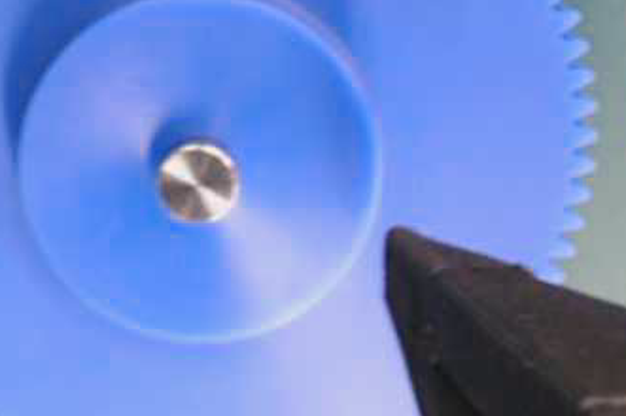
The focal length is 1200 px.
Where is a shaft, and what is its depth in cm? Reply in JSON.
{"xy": [197, 180], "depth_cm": 17.6}
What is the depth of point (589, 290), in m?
0.263
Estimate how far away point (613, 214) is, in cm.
25.8
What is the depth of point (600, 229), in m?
0.259
